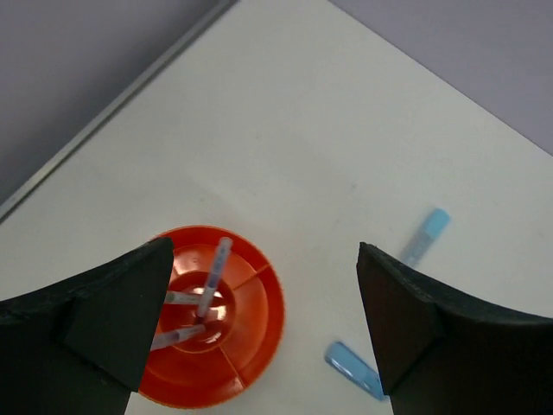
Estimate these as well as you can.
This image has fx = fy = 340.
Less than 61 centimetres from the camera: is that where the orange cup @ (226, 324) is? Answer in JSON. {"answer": true}
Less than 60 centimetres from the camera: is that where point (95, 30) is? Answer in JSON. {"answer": true}
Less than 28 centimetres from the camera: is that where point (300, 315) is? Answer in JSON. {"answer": false}
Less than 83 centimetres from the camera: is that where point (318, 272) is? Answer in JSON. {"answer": true}
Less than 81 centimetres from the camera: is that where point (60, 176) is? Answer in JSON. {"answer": true}
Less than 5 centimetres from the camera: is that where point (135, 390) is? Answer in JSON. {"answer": false}
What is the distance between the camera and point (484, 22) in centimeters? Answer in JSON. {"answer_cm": 44.8}
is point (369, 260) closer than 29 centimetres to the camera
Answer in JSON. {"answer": true}
